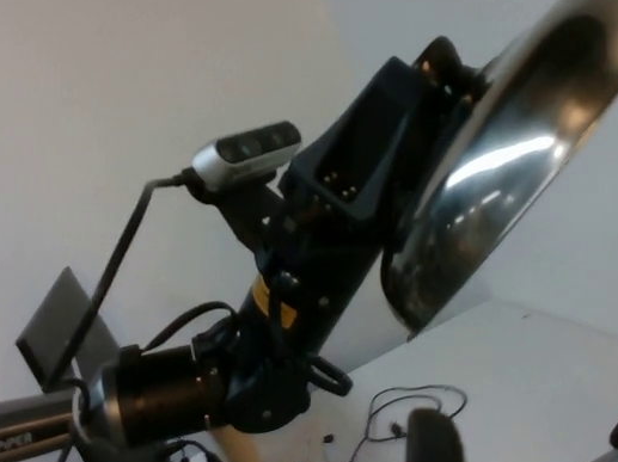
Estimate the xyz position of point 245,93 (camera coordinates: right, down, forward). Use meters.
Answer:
(-0.100, -0.217, 1.162)

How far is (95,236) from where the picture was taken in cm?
107.2

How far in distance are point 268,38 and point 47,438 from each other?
2.773ft

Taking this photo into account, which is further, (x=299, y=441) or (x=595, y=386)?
(x=299, y=441)

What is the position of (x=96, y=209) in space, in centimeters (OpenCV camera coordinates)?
(-31.0, -3.1, 106.9)

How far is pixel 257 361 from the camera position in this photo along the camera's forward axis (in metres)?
0.445

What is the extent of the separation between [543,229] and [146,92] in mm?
623

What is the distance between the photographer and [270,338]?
432 mm

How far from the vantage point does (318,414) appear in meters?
1.209

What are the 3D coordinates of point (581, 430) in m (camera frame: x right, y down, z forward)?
(0.330, 0.242, 0.870)

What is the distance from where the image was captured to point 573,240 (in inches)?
40.59

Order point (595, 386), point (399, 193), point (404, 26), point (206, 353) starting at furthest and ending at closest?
point (404, 26) > point (595, 386) > point (206, 353) > point (399, 193)

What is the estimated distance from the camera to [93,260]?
1073mm

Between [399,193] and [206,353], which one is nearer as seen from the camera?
[399,193]

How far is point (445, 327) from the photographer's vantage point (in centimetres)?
132.5

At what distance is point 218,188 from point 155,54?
0.771m

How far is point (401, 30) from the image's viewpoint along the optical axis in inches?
44.78

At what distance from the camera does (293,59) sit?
1190 mm

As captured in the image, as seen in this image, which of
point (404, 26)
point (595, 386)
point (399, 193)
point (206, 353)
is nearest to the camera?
point (399, 193)

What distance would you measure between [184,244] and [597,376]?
639mm

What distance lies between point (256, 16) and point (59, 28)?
0.299 metres

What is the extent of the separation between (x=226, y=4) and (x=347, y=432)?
68.2 centimetres
